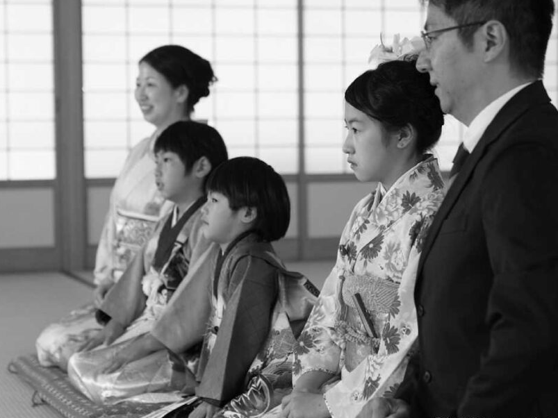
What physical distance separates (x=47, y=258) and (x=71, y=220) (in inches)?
12.9

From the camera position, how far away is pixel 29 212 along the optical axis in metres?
7.03

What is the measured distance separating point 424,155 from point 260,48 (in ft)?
18.1

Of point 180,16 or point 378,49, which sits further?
point 180,16

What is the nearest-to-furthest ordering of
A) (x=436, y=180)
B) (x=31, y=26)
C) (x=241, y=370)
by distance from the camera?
(x=436, y=180), (x=241, y=370), (x=31, y=26)

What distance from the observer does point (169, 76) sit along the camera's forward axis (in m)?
3.78

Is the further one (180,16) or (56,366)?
(180,16)

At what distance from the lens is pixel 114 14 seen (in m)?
7.15

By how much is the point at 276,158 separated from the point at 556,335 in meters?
6.23

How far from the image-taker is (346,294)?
2125 mm

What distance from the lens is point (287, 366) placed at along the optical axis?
260 cm

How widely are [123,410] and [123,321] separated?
0.58 meters

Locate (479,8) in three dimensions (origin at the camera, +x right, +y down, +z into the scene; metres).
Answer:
(0.32, -0.32, 1.56)

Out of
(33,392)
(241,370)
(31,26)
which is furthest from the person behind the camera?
(31,26)

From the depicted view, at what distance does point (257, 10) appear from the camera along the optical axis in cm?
748

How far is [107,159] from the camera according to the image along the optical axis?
720 centimetres

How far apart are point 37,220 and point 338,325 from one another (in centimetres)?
522

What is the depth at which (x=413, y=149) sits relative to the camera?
6.85 feet

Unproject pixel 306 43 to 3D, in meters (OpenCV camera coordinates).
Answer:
(0.21, -1.28, 7.58)

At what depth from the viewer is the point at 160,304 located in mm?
3420

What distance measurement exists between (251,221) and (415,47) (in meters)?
0.87

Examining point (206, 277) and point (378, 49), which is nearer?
point (378, 49)

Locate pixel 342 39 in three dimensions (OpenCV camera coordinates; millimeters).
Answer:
(499, -1328, 7666)
